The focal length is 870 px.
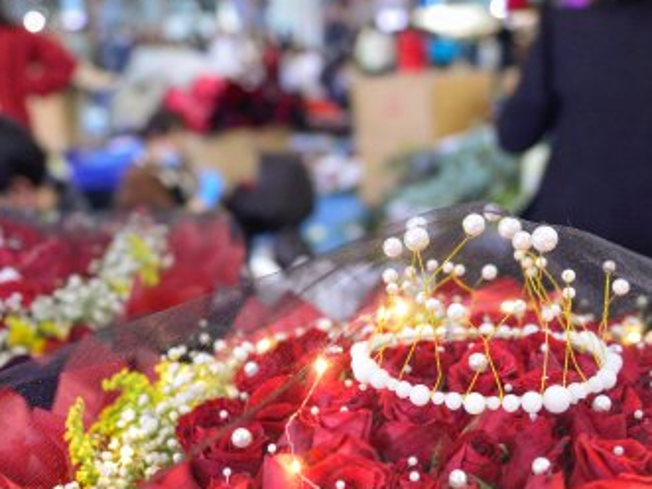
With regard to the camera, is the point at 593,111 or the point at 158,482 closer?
the point at 158,482

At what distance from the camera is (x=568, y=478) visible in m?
0.68

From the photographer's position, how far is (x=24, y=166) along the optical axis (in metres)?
2.19

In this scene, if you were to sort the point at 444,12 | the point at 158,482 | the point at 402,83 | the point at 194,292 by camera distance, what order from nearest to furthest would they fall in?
1. the point at 158,482
2. the point at 194,292
3. the point at 402,83
4. the point at 444,12

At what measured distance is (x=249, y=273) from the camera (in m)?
1.79

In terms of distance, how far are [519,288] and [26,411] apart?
1.68 feet

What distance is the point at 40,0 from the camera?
1659 cm

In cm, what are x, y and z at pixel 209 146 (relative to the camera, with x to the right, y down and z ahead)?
(-62, -52, 468)

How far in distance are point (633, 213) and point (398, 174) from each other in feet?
8.78

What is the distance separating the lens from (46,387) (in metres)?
0.87

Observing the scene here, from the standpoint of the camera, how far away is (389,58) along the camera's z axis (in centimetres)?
672

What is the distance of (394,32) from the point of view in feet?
24.3

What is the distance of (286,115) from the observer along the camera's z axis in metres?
4.99

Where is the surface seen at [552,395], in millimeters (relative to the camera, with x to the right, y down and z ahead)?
(186, 124, 708)

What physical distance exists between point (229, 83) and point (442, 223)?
4019 millimetres

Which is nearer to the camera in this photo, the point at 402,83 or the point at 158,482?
the point at 158,482

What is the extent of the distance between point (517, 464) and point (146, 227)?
1.12 m

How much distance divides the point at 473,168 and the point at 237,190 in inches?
62.3

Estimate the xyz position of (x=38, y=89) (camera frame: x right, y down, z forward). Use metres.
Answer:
(-1.21, -0.65, 3.69)

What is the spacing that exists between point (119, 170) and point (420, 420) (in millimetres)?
3200

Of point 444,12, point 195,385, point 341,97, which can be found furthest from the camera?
point 444,12

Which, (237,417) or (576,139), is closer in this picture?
(237,417)

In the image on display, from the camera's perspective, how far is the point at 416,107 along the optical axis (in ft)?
15.7
